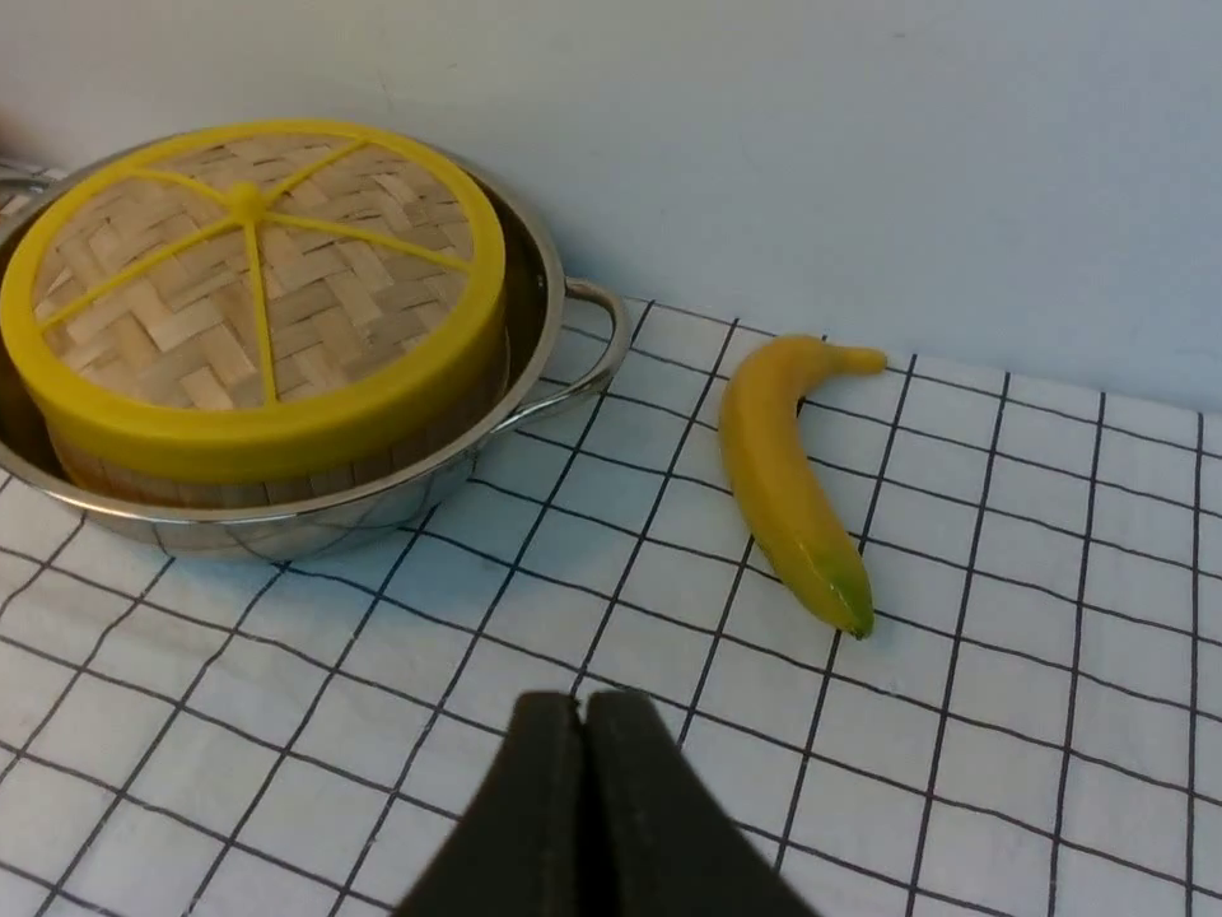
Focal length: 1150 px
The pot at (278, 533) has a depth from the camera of 47.4 cm.
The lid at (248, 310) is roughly 21.5 cm across.
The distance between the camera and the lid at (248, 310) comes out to 48.1 cm.
